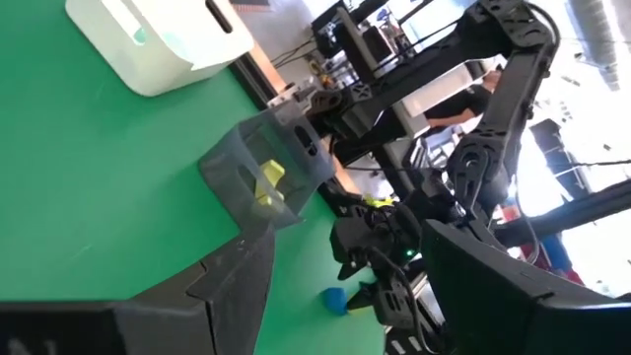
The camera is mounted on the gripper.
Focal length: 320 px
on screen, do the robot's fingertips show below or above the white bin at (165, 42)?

below

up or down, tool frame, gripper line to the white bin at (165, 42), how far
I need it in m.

up 0.076

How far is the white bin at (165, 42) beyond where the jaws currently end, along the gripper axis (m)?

0.241

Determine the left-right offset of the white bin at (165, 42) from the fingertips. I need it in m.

left 0.161

